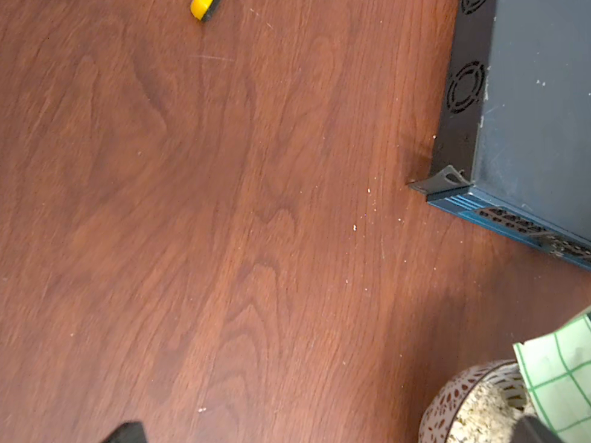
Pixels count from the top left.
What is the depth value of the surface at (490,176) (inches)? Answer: 9.9 inches
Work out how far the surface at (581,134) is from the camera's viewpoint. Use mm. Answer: 286 millimetres
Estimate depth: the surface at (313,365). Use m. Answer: 0.245 metres
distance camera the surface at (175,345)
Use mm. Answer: 220 millimetres
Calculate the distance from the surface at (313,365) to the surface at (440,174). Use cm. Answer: 13.5 centimetres
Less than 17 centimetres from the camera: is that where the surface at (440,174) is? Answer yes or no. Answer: No
